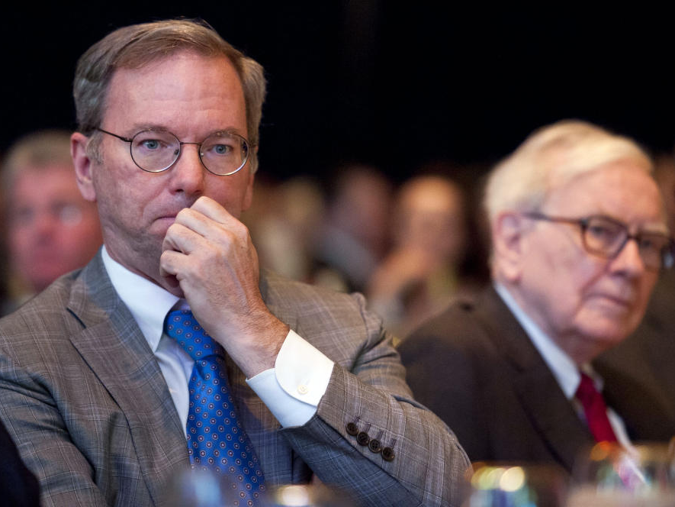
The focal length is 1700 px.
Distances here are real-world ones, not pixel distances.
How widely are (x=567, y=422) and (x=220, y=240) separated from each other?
1.54 meters

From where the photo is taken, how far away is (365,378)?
3.52m

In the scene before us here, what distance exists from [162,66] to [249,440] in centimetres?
74

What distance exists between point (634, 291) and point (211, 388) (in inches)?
69.3

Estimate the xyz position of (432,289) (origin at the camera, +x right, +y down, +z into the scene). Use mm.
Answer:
(583, 221, 10406)

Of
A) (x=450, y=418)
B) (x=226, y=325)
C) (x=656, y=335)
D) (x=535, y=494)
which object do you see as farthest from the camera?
(x=656, y=335)

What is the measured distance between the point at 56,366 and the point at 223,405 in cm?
32

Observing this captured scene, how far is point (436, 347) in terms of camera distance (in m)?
4.27

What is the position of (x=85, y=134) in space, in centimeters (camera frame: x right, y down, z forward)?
(-52, -24, 348)

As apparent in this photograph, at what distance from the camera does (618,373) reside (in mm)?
5117

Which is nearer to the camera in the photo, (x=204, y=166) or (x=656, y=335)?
(x=204, y=166)

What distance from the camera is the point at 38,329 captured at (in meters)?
3.14

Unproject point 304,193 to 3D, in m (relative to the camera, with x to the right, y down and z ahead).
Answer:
(-0.24, -0.44, 12.59)

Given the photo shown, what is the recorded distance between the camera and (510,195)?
15.7ft

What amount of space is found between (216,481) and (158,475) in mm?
1170

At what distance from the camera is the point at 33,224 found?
20.3ft

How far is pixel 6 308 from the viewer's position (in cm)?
661

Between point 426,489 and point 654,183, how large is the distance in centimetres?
188

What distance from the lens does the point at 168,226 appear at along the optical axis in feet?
10.7

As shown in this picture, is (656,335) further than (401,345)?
Yes

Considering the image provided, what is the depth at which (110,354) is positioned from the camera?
3.20 metres

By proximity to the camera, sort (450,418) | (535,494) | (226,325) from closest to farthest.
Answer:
(535,494)
(226,325)
(450,418)
